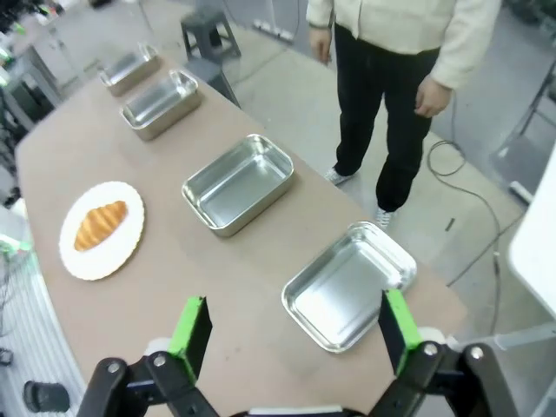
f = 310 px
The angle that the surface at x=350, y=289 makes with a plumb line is 89 deg.
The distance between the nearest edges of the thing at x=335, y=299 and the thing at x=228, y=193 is 5 inches.
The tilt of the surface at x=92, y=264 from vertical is 83 deg.
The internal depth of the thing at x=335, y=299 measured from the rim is 2 inches.
